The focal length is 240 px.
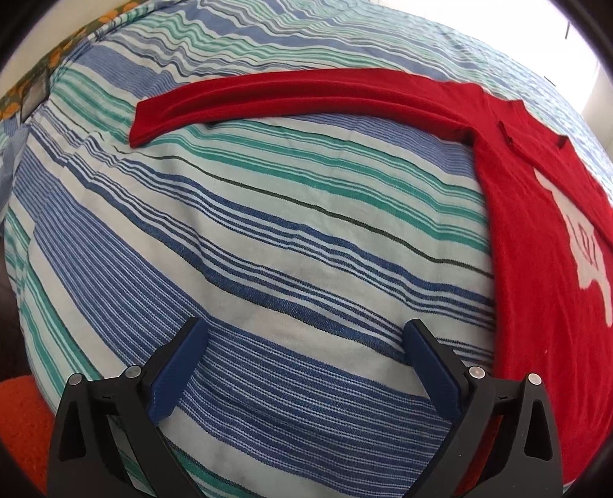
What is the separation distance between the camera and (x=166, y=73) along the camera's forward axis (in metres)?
0.240

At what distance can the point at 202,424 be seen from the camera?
88 millimetres

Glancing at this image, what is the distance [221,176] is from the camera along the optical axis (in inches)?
6.58

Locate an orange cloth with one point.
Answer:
(19, 416)

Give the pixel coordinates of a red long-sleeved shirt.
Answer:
(539,249)

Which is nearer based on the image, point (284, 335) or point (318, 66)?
point (284, 335)

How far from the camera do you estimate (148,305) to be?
120 millimetres

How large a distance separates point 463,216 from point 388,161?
7.2 cm

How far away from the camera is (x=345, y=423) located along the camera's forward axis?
95 mm

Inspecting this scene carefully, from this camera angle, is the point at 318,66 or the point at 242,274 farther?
the point at 318,66

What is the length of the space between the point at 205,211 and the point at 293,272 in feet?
0.242

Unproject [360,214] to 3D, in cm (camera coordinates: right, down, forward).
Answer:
(3.5, -2.2, 15.0)

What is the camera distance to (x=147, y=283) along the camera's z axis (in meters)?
0.127

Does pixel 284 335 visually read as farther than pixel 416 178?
No

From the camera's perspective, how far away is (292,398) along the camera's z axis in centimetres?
10.0

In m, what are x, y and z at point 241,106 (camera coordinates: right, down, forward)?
(-0.063, -0.138, 0.197)

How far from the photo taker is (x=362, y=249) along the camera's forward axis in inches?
5.44

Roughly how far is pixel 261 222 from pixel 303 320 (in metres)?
0.066

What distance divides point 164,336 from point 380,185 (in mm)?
170

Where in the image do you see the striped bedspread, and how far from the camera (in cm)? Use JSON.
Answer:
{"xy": [268, 249], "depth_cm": 14.0}
